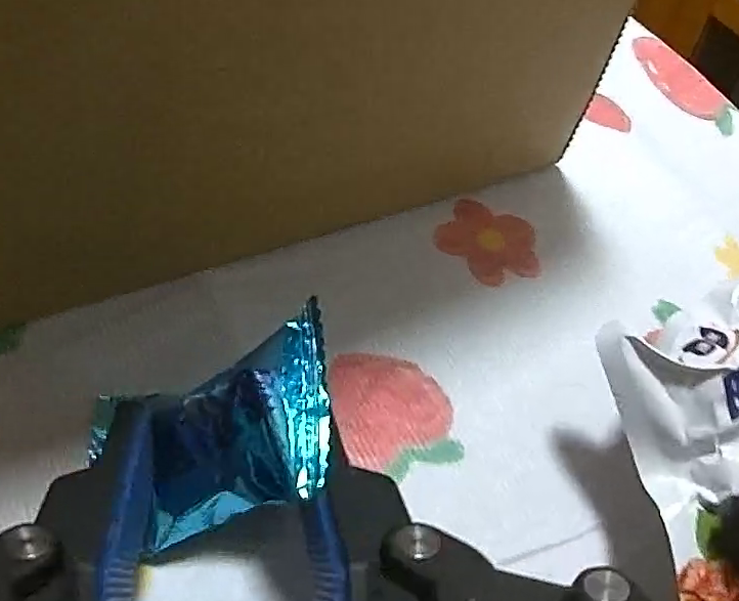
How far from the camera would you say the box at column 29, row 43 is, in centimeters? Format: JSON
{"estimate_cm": 8.1}
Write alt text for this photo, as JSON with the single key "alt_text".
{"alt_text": "A gripper holds a shiny blue packet above a white fruit-and-flower patterned covering, with a brown cardboard box behind and a white packet to the right."}
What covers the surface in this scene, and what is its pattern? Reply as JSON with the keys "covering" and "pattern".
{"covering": "white cloth or sheet", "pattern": "red fruit and flowers"}
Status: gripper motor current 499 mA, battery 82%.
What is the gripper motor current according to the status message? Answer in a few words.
499 mA
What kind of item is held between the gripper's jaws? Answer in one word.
Packet
